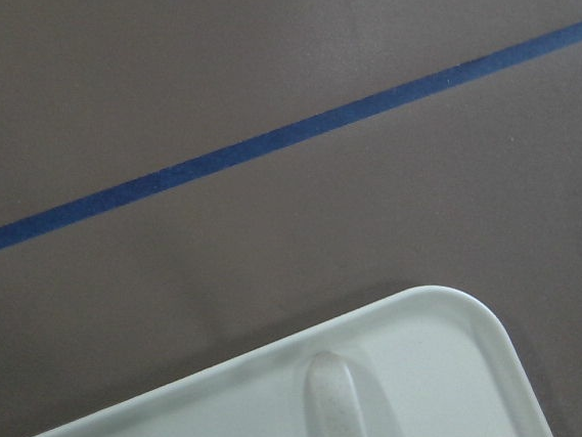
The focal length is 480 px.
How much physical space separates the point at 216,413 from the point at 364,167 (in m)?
0.127

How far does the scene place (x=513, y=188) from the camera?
0.745 feet

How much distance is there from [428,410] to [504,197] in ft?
0.341

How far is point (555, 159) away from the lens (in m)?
0.232

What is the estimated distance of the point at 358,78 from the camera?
23.4 centimetres

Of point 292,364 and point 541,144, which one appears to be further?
point 541,144

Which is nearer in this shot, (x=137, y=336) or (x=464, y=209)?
(x=137, y=336)

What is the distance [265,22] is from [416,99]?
8.4 centimetres

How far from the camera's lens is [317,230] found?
217mm

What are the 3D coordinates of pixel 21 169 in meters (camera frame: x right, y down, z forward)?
(-0.122, -0.022, 0.214)

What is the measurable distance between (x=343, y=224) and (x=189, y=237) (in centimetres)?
7.0

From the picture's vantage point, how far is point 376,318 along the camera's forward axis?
0.205m

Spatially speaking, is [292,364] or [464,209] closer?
[292,364]

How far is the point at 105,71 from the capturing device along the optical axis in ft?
0.742

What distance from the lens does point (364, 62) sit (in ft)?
0.774

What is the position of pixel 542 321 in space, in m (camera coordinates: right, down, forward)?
(0.113, 0.046, 0.214)

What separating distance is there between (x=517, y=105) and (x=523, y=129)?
1.2cm

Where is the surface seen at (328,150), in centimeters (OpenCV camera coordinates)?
(1.8, -3.2, 22.5)

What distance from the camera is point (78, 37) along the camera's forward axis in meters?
0.229

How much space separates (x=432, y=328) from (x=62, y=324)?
0.521 ft

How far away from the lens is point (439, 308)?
0.207 meters
